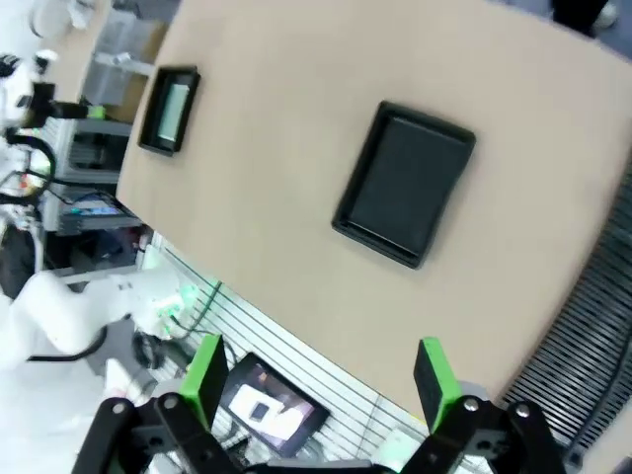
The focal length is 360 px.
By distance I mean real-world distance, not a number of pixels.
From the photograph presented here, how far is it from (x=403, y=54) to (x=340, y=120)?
0.139m

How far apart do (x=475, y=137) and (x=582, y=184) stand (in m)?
0.155

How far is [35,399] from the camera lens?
73.57 inches

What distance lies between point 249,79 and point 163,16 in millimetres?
2157

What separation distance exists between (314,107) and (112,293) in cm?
62.0

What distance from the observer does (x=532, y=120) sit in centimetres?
37.4

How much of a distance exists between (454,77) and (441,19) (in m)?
0.097

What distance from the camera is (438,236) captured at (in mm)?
452

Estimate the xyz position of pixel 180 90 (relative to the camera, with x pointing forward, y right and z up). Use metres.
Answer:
(0.666, -0.289, 0.333)

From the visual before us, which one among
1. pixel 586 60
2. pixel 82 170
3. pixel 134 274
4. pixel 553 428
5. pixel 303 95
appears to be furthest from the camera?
pixel 82 170

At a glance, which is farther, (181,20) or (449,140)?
(181,20)

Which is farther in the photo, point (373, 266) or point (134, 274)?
point (134, 274)

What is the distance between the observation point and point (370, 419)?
0.662m

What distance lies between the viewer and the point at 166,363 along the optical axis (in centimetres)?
92.9

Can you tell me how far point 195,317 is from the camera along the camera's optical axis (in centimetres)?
85.6

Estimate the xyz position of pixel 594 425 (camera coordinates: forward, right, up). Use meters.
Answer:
(0.329, 0.386, -0.247)

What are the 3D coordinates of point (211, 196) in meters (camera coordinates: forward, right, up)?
(0.638, -0.194, 0.094)

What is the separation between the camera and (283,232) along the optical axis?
0.568 m

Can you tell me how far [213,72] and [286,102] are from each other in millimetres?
201

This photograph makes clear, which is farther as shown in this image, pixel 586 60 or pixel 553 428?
pixel 553 428

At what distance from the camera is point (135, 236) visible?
2.175 meters

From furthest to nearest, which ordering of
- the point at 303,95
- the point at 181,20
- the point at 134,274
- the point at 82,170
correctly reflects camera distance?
the point at 82,170, the point at 134,274, the point at 181,20, the point at 303,95

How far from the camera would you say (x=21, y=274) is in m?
1.356
